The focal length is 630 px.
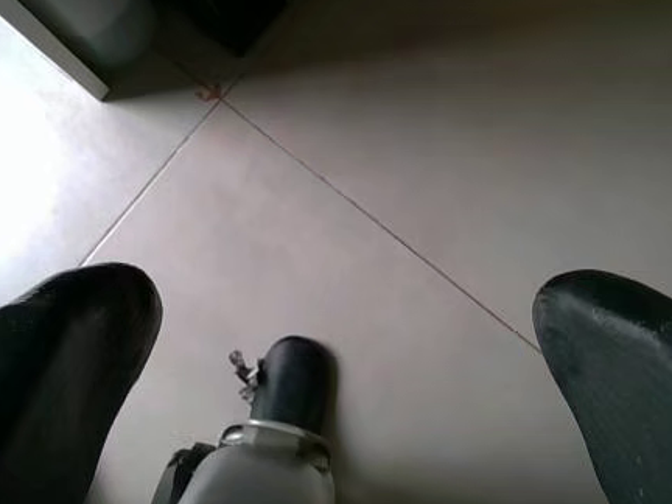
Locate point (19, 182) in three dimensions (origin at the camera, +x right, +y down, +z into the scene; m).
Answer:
(-0.355, -0.077, 0.678)

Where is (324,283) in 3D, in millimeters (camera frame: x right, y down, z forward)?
(-13, 33, 661)

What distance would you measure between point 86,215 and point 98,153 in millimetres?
71

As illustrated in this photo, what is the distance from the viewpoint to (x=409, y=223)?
66.7 cm

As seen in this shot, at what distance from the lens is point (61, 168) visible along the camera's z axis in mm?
678

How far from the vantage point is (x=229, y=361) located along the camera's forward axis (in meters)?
0.656

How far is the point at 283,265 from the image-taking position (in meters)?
0.664

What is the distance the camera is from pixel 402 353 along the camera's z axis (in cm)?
65.2

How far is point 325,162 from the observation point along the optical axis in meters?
0.675

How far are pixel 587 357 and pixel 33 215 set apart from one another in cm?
69.4

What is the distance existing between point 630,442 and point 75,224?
676 millimetres

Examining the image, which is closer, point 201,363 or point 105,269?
point 105,269

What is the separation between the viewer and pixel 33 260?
2.204ft

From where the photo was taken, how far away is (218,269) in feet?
2.183

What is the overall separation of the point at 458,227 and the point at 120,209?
0.364 meters

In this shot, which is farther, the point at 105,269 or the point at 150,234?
the point at 150,234

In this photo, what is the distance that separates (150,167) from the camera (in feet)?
2.217

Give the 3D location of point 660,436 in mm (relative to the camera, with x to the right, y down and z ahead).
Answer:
(37, 21, 76)

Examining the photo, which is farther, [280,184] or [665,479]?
[280,184]

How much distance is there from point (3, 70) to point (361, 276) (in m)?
0.471

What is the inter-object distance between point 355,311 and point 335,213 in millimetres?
105
